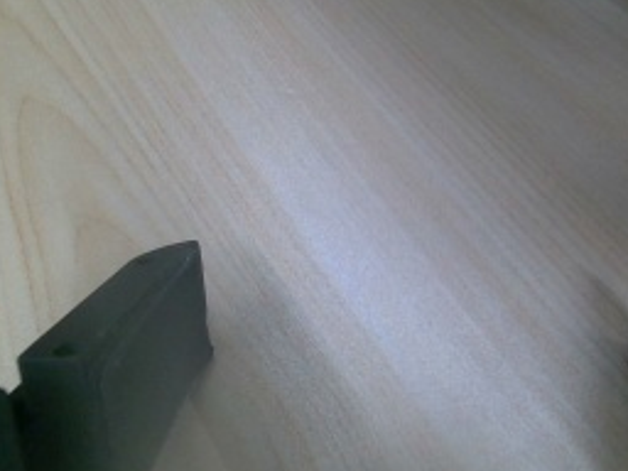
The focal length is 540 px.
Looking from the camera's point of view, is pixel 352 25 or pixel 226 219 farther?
pixel 352 25

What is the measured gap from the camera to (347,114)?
12.8cm

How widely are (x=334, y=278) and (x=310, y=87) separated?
0.173ft

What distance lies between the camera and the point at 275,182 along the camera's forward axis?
0.121 meters

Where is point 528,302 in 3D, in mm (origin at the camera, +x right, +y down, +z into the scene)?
(42, 13, 101)

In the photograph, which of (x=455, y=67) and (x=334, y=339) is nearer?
(x=334, y=339)

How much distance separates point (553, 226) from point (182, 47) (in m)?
0.104

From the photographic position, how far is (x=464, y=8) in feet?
0.466

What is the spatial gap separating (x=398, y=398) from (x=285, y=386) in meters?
0.021

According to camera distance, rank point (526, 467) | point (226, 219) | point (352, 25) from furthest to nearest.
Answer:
point (352, 25)
point (226, 219)
point (526, 467)

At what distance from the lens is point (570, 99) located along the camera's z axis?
124mm

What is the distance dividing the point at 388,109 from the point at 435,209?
0.030 m

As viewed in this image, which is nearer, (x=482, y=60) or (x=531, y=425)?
(x=531, y=425)

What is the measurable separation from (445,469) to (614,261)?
5.4cm

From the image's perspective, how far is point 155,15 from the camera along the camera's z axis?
15.2 cm

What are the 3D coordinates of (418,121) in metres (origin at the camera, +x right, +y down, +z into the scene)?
(0.025, -0.027, 0.125)

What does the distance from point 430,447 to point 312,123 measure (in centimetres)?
7.6

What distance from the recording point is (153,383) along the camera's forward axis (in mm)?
70

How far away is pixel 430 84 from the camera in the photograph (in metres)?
0.130

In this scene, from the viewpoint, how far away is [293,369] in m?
0.101

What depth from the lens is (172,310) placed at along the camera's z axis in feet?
0.251

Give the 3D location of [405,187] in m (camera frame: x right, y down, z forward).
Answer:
(0.021, -0.011, 0.117)

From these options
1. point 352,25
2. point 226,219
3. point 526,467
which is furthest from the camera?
point 352,25
